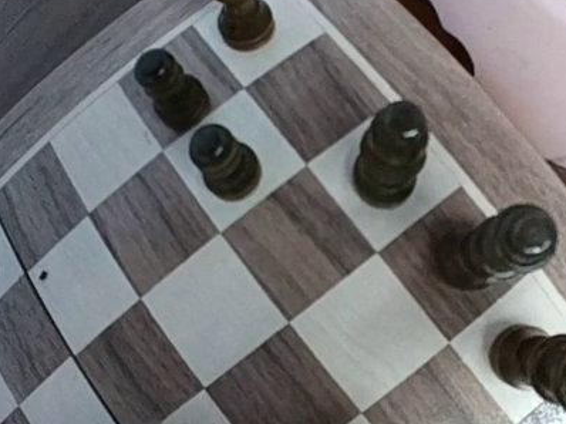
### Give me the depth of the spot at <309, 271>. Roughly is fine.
~125 mm

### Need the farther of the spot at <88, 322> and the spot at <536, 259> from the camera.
the spot at <88, 322>

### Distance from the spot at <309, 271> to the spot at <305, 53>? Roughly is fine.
~64 mm

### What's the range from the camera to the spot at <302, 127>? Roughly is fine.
~133 mm

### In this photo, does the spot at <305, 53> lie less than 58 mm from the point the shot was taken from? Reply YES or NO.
NO

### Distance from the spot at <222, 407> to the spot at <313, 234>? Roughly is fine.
~53 mm

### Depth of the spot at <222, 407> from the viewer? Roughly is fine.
~121 mm

